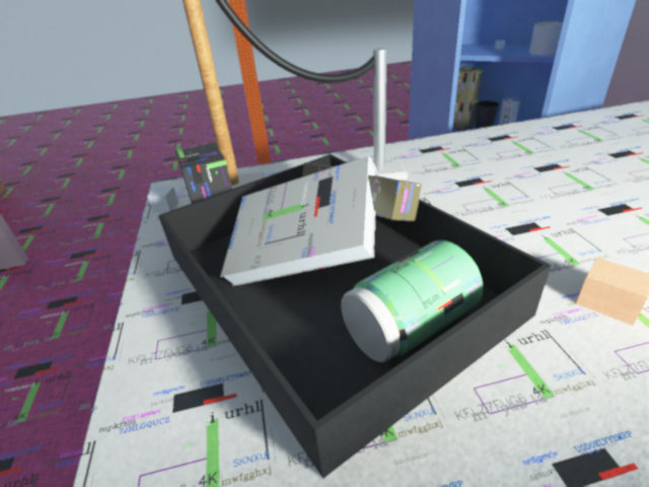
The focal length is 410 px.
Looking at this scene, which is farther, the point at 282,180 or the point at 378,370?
the point at 282,180

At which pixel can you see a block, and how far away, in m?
(163, 199), 0.720 m

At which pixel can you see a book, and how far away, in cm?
(303, 225), 51.0 cm

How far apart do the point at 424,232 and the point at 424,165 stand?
280 millimetres

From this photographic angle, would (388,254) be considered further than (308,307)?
Yes

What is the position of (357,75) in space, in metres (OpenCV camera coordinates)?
(0.054, -0.276, 0.675)

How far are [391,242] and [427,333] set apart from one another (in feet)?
0.704

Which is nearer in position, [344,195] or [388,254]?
[344,195]

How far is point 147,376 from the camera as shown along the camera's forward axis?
0.445 meters

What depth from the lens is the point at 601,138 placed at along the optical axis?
0.851 meters

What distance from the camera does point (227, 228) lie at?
0.649 metres

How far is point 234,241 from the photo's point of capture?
0.561 metres

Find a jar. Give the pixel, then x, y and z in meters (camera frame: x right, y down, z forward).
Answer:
(411, 299), at (0.084, 0.055, 0.397)

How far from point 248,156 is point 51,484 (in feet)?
7.041

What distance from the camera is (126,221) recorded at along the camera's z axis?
2.243 meters

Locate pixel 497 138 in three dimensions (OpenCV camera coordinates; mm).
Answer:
(376, -228, 891)

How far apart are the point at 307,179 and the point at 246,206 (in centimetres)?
10.2

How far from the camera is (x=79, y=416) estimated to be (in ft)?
4.207

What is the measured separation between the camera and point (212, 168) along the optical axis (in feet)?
1.992

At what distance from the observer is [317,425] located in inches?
12.00
